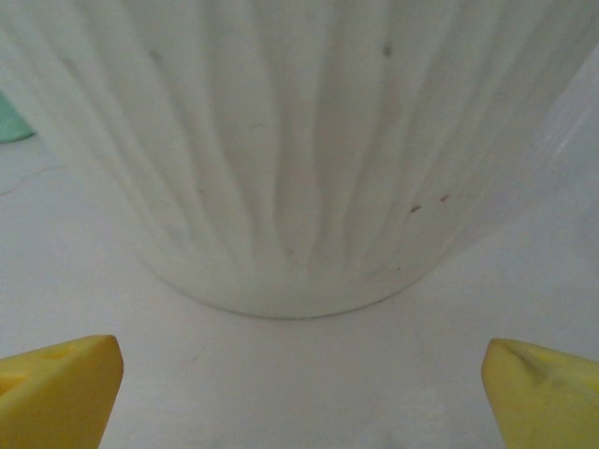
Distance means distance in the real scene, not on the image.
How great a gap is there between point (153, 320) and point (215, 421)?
0.182ft

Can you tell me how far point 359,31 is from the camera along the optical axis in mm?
64

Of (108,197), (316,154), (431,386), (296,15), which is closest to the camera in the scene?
(296,15)

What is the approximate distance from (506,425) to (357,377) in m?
0.078

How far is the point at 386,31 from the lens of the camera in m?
0.064

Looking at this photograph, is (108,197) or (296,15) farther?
(108,197)

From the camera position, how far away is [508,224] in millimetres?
205

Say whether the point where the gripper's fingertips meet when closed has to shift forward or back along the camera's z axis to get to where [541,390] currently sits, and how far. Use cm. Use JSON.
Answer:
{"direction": "back", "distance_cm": 2.0}

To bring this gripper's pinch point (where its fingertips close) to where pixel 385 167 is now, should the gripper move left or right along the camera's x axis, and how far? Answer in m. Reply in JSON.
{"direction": "right", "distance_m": 0.021}

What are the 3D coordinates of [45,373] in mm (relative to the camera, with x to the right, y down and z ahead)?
(-49, 29, 71)

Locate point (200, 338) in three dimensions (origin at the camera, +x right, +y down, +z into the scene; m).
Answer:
(-0.045, 0.052, 0.168)

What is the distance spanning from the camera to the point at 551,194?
219 mm

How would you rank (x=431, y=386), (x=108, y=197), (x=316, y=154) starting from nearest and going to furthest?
(x=316, y=154), (x=108, y=197), (x=431, y=386)

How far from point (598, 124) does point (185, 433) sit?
320mm

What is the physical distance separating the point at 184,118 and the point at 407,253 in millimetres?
95

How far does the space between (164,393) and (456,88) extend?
155 millimetres

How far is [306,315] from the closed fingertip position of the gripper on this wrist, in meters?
0.075

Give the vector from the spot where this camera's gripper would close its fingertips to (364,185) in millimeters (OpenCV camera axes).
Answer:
(17, -44, 7)

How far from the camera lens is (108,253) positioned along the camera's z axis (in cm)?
19.7

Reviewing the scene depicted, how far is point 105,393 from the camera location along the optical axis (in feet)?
0.289

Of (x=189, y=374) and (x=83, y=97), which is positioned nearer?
(x=83, y=97)

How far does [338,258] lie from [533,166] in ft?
0.583

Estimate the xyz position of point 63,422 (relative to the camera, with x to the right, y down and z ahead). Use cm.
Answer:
(-4.7, 4.0, 7.3)

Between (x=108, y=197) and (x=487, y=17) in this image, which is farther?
(x=108, y=197)

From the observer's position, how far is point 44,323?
17.4 centimetres

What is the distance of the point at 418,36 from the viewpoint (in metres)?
0.065

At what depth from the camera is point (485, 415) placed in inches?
5.81
